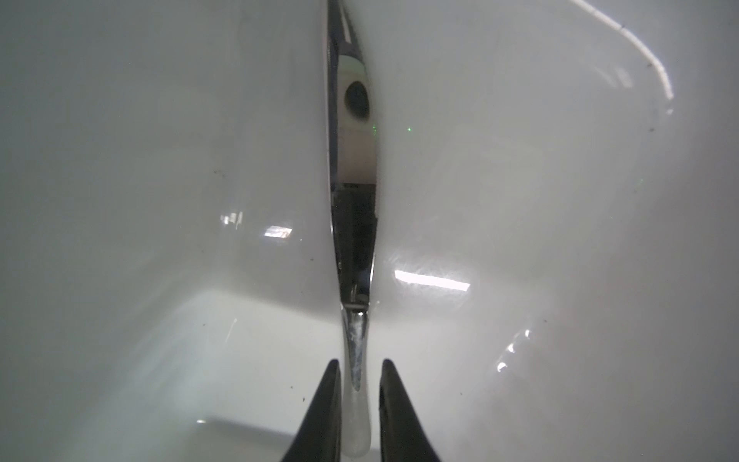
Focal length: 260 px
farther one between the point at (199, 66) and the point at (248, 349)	the point at (248, 349)
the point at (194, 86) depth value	7.3 cm
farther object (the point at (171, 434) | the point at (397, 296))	the point at (171, 434)
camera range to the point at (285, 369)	12.2 cm
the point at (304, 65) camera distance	7.3 cm
